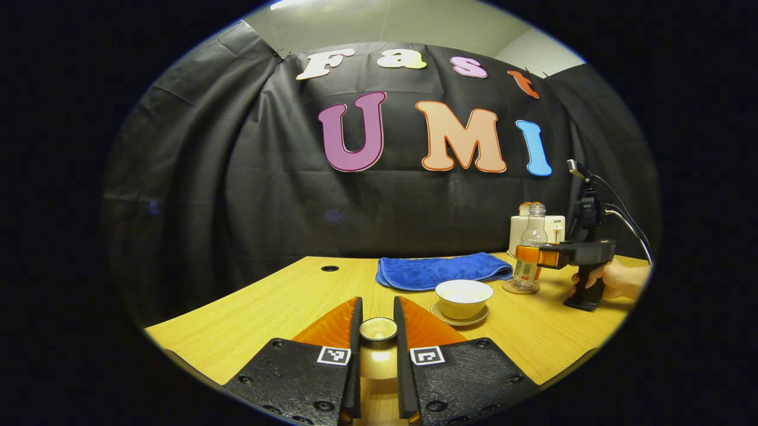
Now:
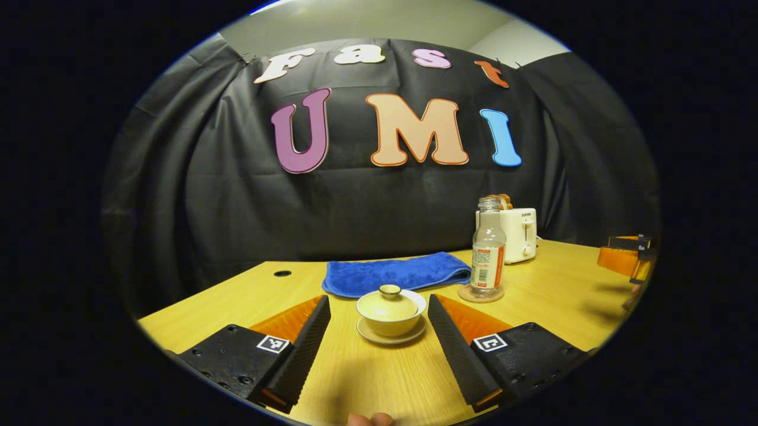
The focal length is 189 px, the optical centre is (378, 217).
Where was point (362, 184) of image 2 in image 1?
[410, 186]
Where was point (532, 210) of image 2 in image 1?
[562, 218]
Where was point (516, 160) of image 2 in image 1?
[547, 170]
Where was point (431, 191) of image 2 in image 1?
[472, 196]
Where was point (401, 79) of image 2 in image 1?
[444, 87]
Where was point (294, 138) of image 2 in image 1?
[345, 138]
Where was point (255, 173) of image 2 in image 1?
[301, 168]
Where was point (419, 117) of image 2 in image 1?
[464, 126]
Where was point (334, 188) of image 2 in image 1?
[384, 188]
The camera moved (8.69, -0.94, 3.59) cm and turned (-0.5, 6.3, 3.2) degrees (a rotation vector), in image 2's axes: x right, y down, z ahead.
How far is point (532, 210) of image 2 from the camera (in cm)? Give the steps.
In image 1: (562, 218)
Lens distortion: too large to triangulate
Depth ≈ 37.9 cm
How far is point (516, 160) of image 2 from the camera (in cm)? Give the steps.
In image 1: (547, 170)
Lens distortion: too large to triangulate
Depth ≈ 59.8 cm
